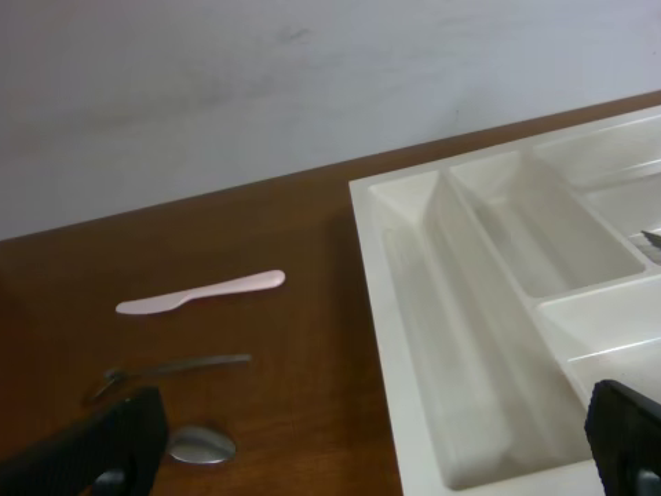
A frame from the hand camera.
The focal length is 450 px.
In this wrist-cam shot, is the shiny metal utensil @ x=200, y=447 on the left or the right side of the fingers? Hmm, left.
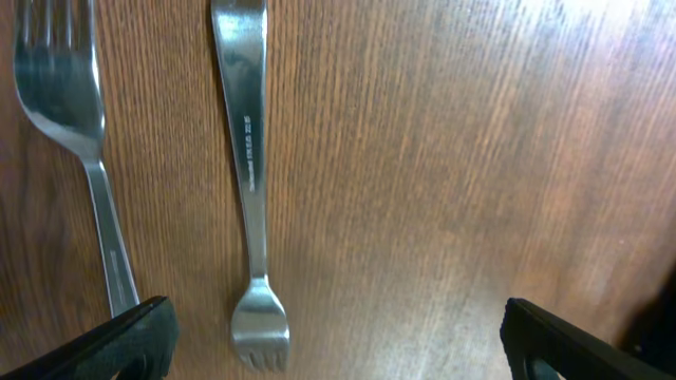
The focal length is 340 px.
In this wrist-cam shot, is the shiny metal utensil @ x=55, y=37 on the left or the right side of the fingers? Hmm, left.
